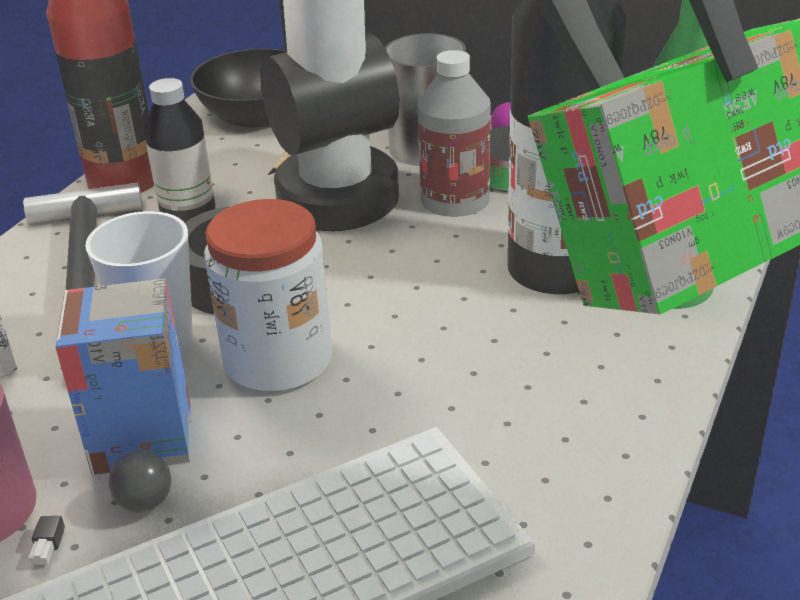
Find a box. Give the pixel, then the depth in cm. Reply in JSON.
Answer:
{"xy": [124, 372], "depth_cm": 76.0}

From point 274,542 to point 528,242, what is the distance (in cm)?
35.8

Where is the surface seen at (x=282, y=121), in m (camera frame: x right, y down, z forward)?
(-0.109, -0.165, 1.031)

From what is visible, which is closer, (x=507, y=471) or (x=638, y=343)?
(x=507, y=471)

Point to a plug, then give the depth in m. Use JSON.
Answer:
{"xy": [46, 539], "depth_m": 0.746}

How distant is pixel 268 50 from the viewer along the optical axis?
1.295 m

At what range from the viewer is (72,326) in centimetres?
75.7

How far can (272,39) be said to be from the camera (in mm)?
3157

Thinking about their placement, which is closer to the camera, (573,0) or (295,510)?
(573,0)

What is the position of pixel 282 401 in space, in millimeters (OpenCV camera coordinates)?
(-91, 79, 867)

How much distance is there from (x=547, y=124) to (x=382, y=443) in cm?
34.2

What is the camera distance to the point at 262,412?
0.857 meters

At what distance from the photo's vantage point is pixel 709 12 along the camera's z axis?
1.753ft

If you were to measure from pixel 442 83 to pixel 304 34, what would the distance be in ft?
0.444

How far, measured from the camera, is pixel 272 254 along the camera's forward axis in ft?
2.630

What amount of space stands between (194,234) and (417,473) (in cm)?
34.1

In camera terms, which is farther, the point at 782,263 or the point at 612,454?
the point at 782,263

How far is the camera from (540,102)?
2.846 feet

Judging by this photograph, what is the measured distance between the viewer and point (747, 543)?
1596 millimetres
